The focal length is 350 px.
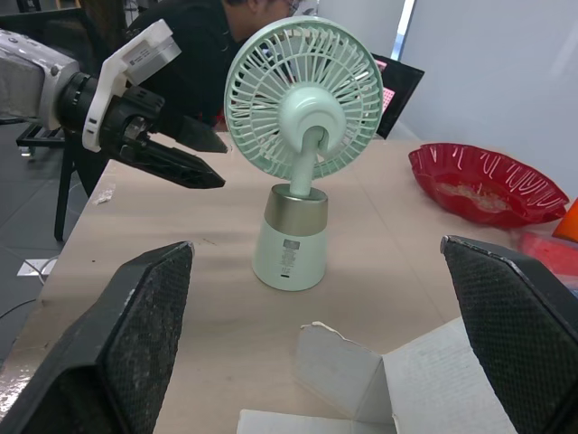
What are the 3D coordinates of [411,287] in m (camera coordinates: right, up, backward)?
(0.130, -0.075, -0.382)

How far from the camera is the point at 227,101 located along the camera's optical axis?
0.962 ft

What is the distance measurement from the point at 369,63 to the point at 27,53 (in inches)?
10.23

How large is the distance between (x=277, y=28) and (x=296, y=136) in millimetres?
84

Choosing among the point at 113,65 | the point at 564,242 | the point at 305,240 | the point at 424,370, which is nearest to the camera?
the point at 424,370

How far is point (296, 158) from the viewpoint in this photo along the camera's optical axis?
306mm

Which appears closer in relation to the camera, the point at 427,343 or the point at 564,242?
the point at 427,343

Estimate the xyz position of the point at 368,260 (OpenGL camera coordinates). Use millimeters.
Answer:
(90, -50, -410)

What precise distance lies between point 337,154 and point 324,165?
1.6 cm

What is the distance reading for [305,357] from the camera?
26.1cm

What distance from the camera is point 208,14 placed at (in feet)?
2.78

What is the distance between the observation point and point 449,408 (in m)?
0.17

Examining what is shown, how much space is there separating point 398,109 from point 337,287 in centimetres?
75.6

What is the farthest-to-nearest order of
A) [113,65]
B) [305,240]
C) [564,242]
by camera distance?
[564,242], [305,240], [113,65]

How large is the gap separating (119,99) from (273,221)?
0.540 ft

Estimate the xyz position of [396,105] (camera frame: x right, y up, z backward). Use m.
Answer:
(0.292, 0.314, -0.983)

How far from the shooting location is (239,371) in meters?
0.28

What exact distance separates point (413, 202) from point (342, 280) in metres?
0.23

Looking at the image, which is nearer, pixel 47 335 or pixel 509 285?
pixel 509 285

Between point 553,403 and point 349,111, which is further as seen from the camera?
point 349,111

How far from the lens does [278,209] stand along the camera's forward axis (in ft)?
1.09

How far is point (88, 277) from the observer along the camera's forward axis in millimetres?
344

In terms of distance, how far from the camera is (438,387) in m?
0.18
